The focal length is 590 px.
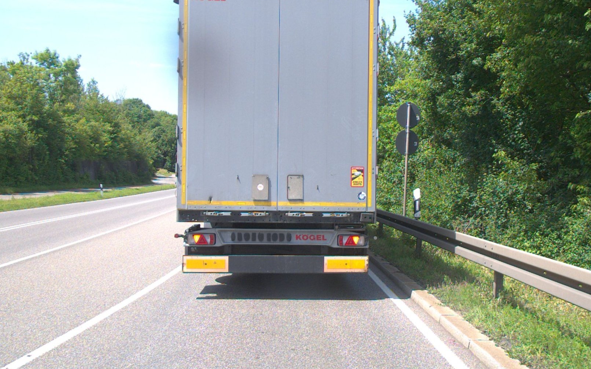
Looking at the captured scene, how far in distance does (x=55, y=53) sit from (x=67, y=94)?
439 cm

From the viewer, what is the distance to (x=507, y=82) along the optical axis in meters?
12.2

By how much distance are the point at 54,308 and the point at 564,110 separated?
36.7 ft

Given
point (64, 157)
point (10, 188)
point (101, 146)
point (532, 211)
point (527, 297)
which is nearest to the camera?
point (527, 297)

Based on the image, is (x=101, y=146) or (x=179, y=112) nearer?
(x=179, y=112)

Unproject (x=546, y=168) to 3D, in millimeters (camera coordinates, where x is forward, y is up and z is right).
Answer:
(13361, 341, 5701)

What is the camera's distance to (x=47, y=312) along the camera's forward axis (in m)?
6.79

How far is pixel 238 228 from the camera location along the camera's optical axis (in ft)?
29.8

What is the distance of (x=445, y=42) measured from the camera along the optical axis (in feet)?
49.6

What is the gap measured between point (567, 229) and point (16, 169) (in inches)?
1879

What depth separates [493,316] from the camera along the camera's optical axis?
6178 millimetres

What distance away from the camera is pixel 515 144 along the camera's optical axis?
1375cm

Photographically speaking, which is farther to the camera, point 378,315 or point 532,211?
point 532,211

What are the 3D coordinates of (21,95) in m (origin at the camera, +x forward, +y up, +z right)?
(51.62, 7.39, -23.78)

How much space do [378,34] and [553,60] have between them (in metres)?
5.61

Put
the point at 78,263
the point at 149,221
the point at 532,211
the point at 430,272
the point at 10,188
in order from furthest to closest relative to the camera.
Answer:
the point at 10,188 → the point at 149,221 → the point at 532,211 → the point at 78,263 → the point at 430,272

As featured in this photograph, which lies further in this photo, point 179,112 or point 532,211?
point 532,211

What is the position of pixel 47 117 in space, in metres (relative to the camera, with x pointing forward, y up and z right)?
(54.00, 5.80, -22.54)

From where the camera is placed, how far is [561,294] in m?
5.25

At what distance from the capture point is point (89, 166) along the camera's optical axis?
72287 millimetres

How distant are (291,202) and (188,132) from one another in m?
1.53

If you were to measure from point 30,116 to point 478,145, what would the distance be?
46.4m

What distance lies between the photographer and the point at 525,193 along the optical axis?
1196 centimetres
